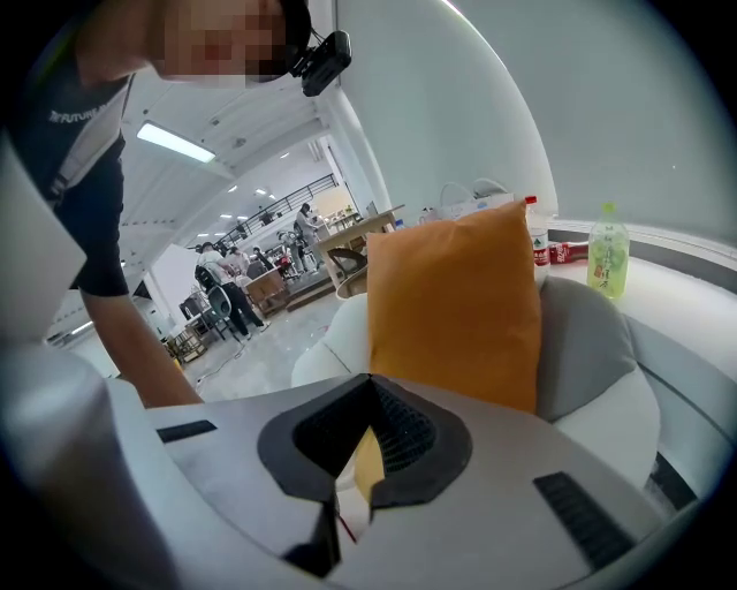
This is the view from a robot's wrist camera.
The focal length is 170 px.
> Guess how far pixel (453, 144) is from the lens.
70.8 centimetres
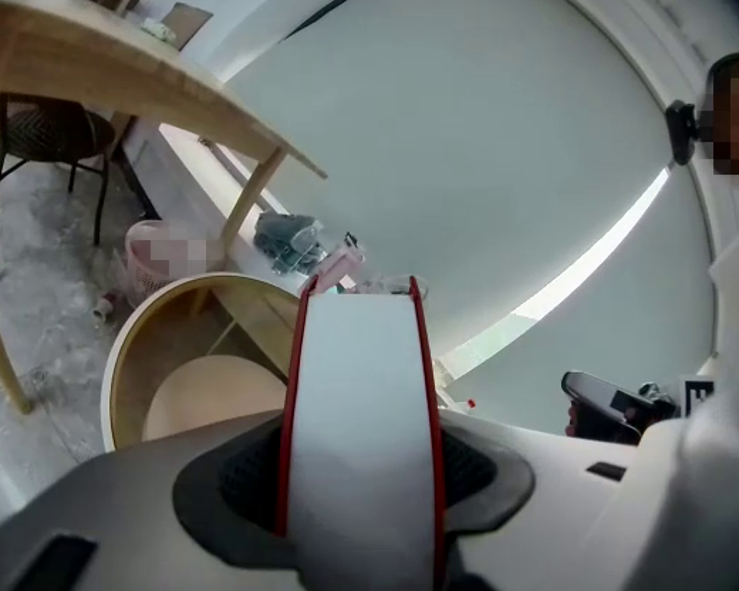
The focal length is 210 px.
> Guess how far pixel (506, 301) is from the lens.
83.7 centimetres
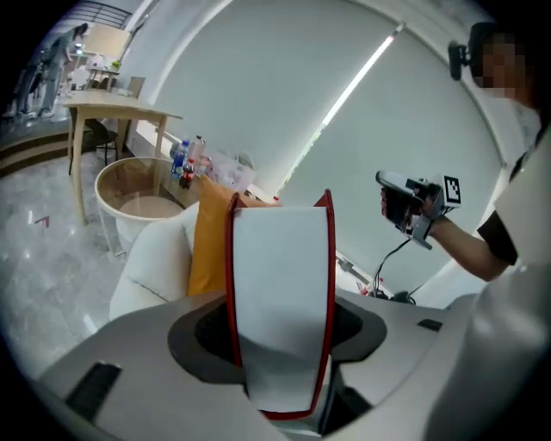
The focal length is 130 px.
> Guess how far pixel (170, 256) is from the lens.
32.9 centimetres
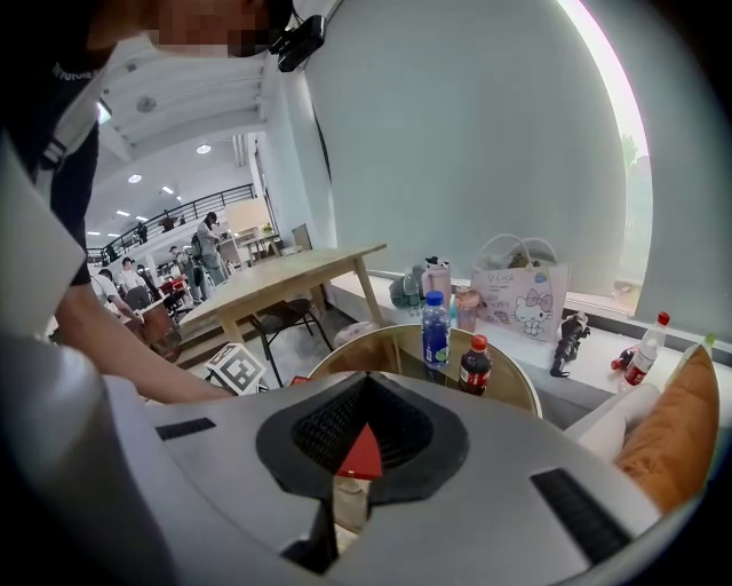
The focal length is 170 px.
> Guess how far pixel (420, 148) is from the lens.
63.8 centimetres
